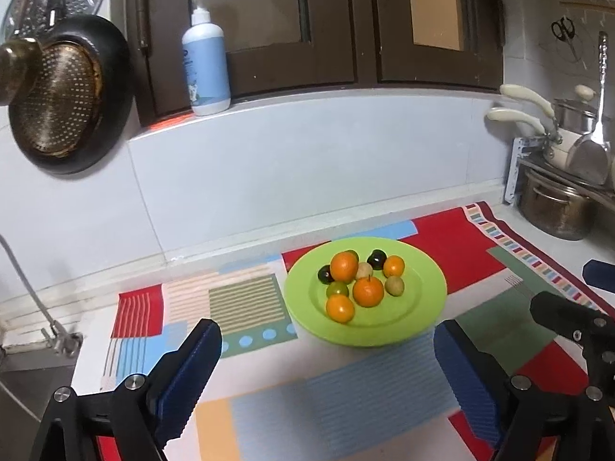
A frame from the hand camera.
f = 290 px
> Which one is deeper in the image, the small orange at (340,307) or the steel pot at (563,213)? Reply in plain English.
Between the small orange at (340,307) and the steel pot at (563,213), the one that lies farther from the camera is the steel pot.
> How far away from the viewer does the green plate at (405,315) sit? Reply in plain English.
The image puts the green plate at (405,315) at a depth of 13.3 inches.
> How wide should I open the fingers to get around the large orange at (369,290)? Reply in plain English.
The width of the large orange at (369,290) is 1.5 inches.
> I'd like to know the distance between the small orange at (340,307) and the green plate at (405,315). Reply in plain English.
The straight-line distance between the small orange at (340,307) and the green plate at (405,315) is 3.2 inches.
